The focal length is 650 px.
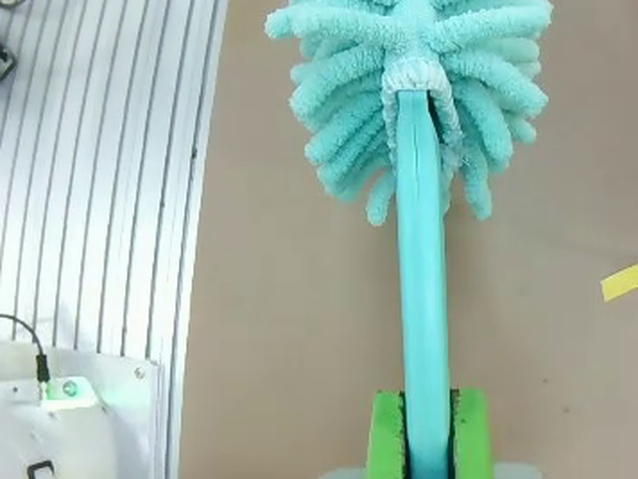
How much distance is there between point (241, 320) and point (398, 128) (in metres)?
0.395

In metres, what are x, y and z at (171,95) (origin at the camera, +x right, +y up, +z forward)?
(-0.168, 0.161, 0.714)

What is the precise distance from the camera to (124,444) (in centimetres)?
65.5

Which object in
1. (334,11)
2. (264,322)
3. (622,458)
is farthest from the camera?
(264,322)

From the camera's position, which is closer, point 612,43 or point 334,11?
point 334,11

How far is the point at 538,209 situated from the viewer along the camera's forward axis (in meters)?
0.451

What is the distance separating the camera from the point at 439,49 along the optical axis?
133 mm

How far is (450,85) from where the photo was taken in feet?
0.462

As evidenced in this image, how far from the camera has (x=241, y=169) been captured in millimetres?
527

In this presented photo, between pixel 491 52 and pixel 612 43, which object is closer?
pixel 491 52

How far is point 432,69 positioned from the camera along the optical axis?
131 millimetres

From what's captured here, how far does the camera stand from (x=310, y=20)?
0.454 feet

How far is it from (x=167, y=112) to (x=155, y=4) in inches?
5.66

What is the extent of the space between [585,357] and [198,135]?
1.495 ft

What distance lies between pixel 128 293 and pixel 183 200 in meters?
0.120

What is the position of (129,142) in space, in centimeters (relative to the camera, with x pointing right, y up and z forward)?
(-21.8, 11.0, 72.6)

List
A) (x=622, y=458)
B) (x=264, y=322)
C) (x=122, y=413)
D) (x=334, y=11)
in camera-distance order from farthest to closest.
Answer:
(x=122, y=413), (x=264, y=322), (x=622, y=458), (x=334, y=11)

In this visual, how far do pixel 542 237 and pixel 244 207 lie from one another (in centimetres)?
23.2

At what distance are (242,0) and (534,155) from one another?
287 mm

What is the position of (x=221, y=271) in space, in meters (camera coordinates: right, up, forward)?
(-0.079, -0.026, 0.524)

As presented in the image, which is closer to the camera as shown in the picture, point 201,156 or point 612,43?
point 612,43

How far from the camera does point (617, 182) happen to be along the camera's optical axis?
43.6 cm

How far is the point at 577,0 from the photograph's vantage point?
45.8 cm
